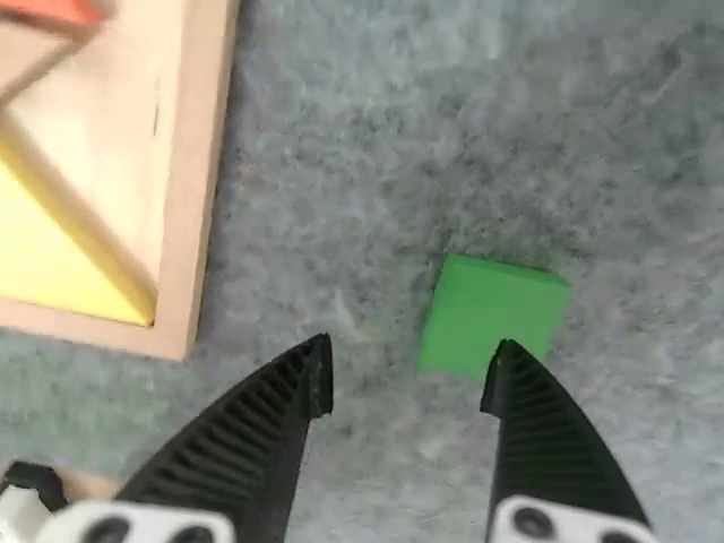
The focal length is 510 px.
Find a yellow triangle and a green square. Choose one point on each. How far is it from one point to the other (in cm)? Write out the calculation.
Yellow triangle: at (57, 265), depth ≈ 13.8 cm
Green square: at (487, 302), depth ≈ 14.1 cm
Difference in the image plane ≈ 11.7 cm
Depth difference = 14.1 - 13.8 = 0.3 cm
Distance = √(difference in the image plane² + depth difference²) = √(11.7² + 0.3²) = 11.7 cm
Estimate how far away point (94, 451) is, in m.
0.175
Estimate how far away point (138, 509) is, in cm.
7.3
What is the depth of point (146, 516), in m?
0.072
